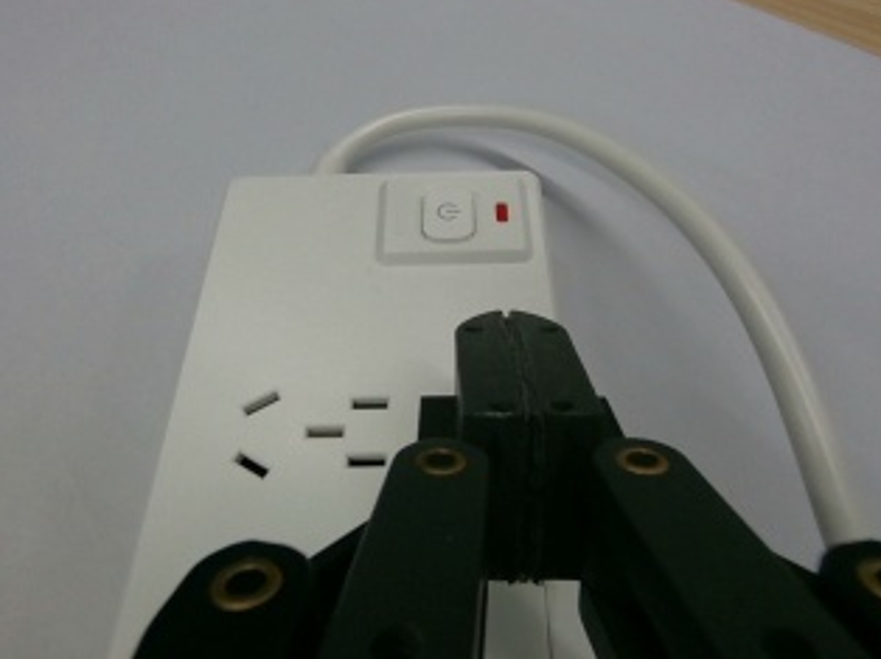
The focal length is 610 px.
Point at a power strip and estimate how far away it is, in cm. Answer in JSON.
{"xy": [360, 259], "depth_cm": 15.1}
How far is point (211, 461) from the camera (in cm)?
12.3
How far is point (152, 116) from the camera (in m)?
0.220
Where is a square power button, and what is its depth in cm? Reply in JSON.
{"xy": [453, 217], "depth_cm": 15.5}
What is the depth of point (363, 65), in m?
0.236
